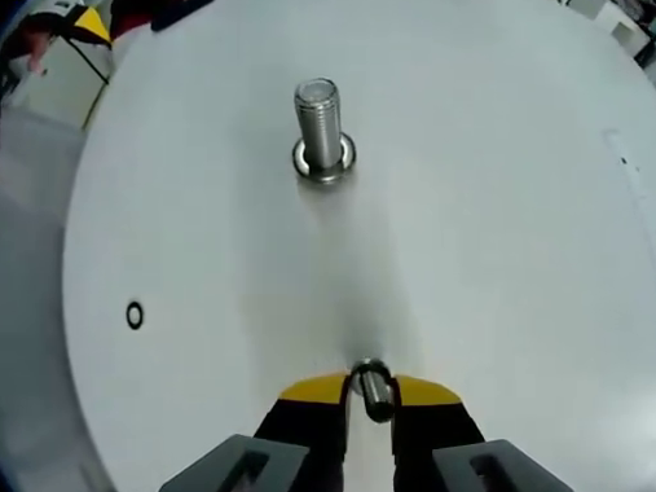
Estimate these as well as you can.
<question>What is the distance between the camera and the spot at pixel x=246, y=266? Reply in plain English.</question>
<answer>Estimated at 15.3 centimeters.</answer>
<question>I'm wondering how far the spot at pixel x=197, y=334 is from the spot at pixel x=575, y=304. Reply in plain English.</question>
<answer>Around 24.8 centimeters, point to point.</answer>
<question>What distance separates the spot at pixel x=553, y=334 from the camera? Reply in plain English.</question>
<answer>That's 12.5 centimeters.</answer>
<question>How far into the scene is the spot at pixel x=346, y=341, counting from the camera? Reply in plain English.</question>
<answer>About 13.8 centimeters from the camera.</answer>
